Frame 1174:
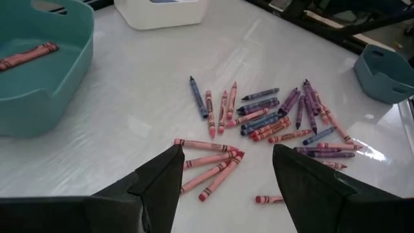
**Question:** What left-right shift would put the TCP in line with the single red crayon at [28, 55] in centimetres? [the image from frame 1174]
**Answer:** 29 centimetres left

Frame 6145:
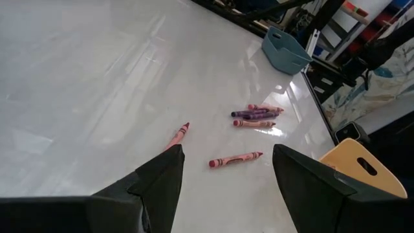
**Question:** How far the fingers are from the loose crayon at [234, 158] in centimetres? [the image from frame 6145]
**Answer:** About 18 centimetres

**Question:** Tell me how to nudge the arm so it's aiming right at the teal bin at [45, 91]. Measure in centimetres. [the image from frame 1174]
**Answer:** 18 centimetres left, 1 centimetre up

